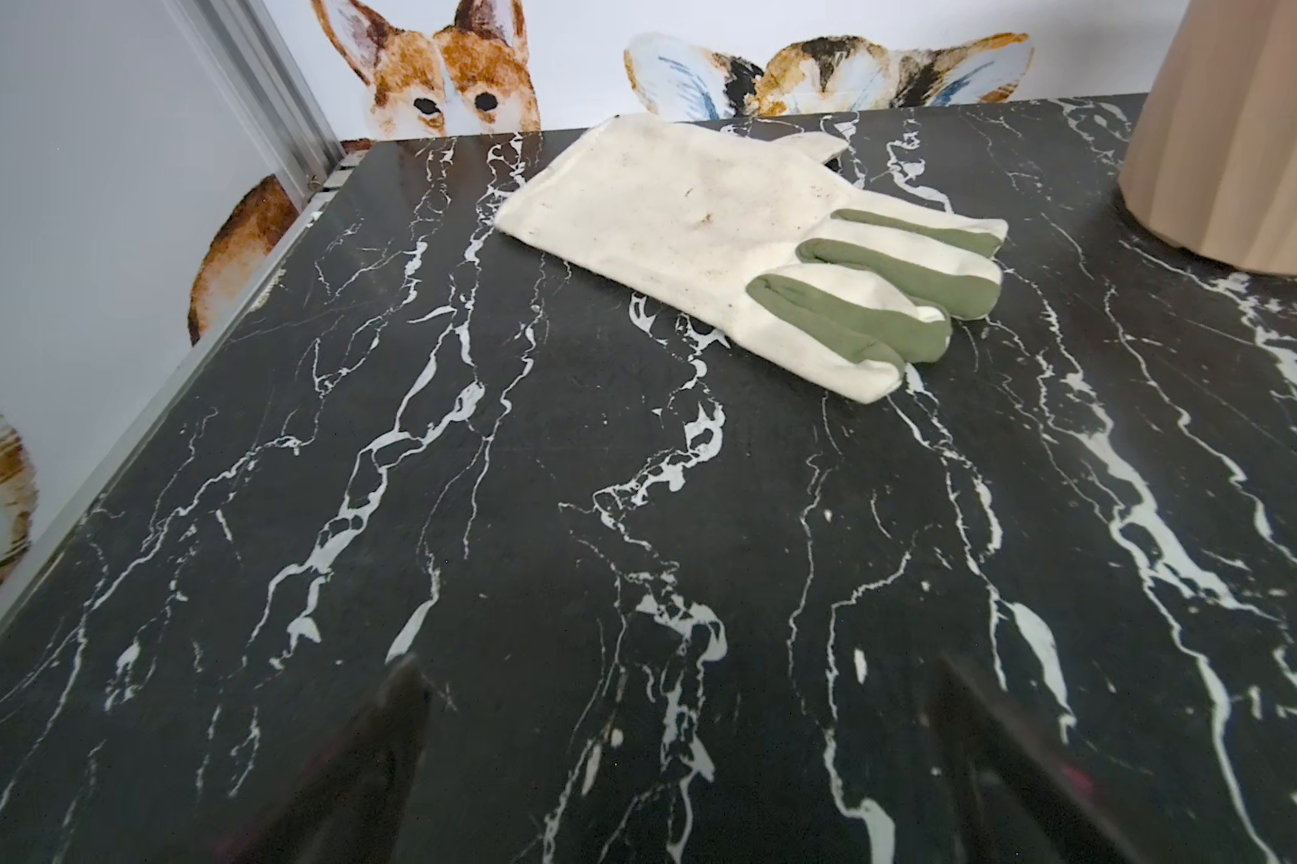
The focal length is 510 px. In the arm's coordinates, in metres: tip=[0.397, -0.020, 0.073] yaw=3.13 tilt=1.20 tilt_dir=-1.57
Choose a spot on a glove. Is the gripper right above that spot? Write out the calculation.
Glove: at (684, 216)
Going straight down, the gripper lands at: (700, 752)
Gap right in the image: about -0.004 m
Gap up in the image: about 0.240 m
Image right, in the arm's axes = (cos(yaw), sin(yaw)) = (cos(3.13), sin(3.13)) = (-1.000, 0.012)
Image up, in the arm's axes = (-sin(yaw), cos(yaw)) = (-0.012, -1.000)
Move = gap right * image right + gap up * image up = -0.004 * (-1.000, 0.012) + 0.240 * (-0.012, -1.000) = (0.001, -0.240) m
Goal = tip + move = (0.397, -0.020) + (0.001, -0.240) = (0.398, -0.260) m
Length of the move = sqrt(0.001^2 + (-0.240)^2) = 0.240 m
Lined up (within 0.02 m)? 0.240 >= 0.02, so no
